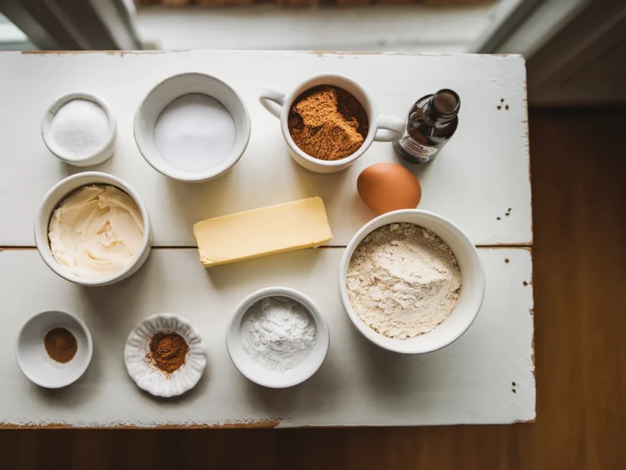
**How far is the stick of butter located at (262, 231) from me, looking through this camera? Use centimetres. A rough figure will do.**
About 46 centimetres from the camera.

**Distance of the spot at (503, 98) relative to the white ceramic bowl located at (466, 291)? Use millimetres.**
Estimated: 204 millimetres.

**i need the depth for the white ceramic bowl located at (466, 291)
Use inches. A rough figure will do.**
It's roughly 17 inches from the lens.

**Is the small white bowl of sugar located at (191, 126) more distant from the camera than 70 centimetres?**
no

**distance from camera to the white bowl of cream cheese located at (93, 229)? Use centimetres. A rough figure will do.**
About 45 centimetres from the camera.

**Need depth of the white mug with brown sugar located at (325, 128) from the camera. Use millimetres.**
About 425 millimetres from the camera.

